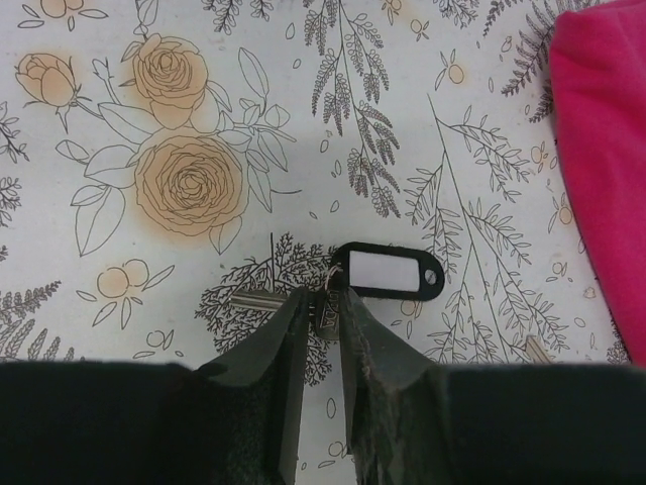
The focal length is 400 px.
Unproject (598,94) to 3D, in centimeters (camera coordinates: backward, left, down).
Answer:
(-17.9, -12.4, -7.0)

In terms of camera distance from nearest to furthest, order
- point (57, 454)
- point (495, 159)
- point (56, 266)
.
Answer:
point (57, 454) < point (56, 266) < point (495, 159)

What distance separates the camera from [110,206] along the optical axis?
5.39 inches

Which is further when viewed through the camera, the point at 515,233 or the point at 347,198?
the point at 515,233

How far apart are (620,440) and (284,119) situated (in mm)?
147

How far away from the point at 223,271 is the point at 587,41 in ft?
0.601

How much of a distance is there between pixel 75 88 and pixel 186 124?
1.49 inches

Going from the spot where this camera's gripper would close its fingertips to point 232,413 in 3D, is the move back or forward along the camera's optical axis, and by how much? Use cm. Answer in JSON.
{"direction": "back", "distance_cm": 10.6}

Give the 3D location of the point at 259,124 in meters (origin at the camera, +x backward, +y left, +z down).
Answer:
(-0.153, 0.026, -0.047)

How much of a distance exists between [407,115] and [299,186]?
0.191ft

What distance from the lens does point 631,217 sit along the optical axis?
0.624 feet

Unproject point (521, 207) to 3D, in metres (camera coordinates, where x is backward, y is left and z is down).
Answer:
(-0.187, -0.092, -0.019)

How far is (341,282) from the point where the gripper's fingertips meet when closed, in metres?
0.012

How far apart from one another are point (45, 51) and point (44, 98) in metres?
0.016

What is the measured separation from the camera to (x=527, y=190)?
188 mm

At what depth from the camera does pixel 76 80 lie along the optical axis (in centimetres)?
13.5

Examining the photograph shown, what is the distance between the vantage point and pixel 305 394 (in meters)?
0.154

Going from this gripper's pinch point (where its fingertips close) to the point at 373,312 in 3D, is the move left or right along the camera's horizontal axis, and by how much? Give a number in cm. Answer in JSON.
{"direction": "right", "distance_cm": 2.0}

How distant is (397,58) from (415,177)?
52mm

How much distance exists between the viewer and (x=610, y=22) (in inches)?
6.71

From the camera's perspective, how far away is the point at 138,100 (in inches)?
5.53

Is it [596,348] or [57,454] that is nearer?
[57,454]

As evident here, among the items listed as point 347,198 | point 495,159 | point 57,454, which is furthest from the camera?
point 495,159

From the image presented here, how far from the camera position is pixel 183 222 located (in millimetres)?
144

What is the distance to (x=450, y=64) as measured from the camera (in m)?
0.178

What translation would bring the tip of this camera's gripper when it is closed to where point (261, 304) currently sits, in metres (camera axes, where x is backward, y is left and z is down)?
(-0.001, 0.024, 0.003)
